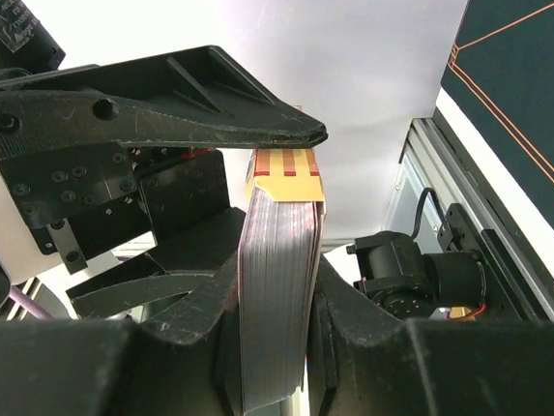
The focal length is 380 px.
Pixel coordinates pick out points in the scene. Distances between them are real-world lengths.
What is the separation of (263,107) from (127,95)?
0.05 m

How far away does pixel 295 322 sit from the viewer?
0.11 m

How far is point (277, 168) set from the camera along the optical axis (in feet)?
0.41

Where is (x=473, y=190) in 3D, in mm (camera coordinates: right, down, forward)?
(241, -22, 459)

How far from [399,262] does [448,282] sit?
2.54 inches

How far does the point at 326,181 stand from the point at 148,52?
1.202 feet

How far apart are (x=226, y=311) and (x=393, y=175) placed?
0.66 metres

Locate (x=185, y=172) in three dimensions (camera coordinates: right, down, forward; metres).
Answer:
(-0.042, -0.016, 0.177)

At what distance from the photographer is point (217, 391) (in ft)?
0.24

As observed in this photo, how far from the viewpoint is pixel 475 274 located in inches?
16.17

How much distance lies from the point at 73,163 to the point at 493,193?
0.41 metres

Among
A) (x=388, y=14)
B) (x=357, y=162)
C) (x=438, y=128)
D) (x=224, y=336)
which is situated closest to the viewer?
(x=224, y=336)

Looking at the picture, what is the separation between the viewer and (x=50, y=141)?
132 mm

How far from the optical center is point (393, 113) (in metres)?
0.61

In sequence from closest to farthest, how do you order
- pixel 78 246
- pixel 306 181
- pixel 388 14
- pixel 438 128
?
1. pixel 306 181
2. pixel 78 246
3. pixel 388 14
4. pixel 438 128

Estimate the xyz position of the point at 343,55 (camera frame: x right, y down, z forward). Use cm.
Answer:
(9.7, -22.0, 54.5)

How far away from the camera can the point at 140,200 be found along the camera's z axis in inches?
7.26

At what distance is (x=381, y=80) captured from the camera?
570mm

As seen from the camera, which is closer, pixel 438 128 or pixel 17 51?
pixel 17 51

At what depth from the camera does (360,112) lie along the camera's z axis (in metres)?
0.61

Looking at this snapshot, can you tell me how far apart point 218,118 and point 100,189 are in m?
0.07

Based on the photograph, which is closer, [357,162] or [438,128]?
[438,128]

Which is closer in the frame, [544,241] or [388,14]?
[544,241]
